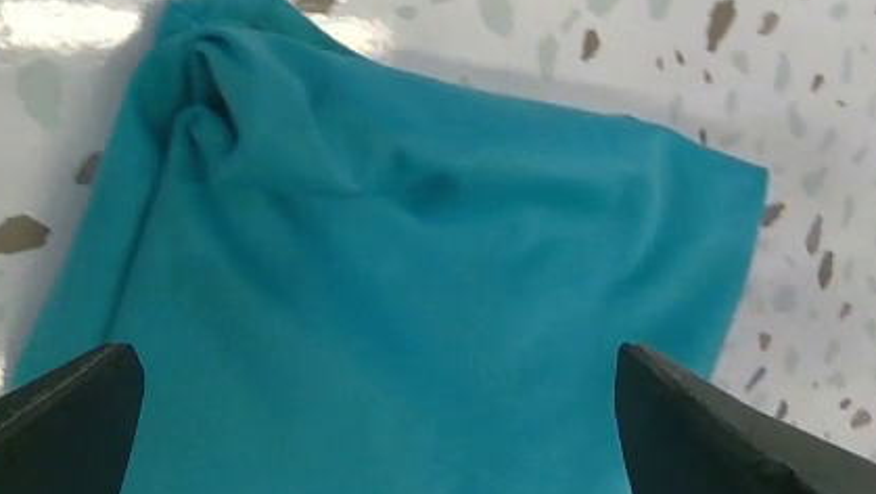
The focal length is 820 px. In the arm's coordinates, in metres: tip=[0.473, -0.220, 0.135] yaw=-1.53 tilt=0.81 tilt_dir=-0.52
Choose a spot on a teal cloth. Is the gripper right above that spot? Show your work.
Teal cloth: pixel (375, 275)
Spot straight below the gripper: (227, 261)
Error right in the image ≈ 0.045 m
Error up in the image ≈ -0.009 m
Image right, in the arm's axes = (cos(yaw), sin(yaw)) = (cos(-1.53), sin(-1.53)) = (0.041, -0.999)
Image up, in the arm's axes = (-sin(yaw), cos(yaw)) = (0.999, 0.041)
Move = error right × image right + error up × image up = 0.045 × (0.041, -0.999) + (-0.009) × (0.999, 0.041) = (-0.007, -0.045) m
New position = tip + move = (0.473, -0.220) + (-0.007, -0.045) = (0.466, -0.265) m
Length of the move = √((-0.007)² + (-0.045)²) = 0.046 m
Lined up (within 0.02 m)? 0.046 ≥ 0.02, so no
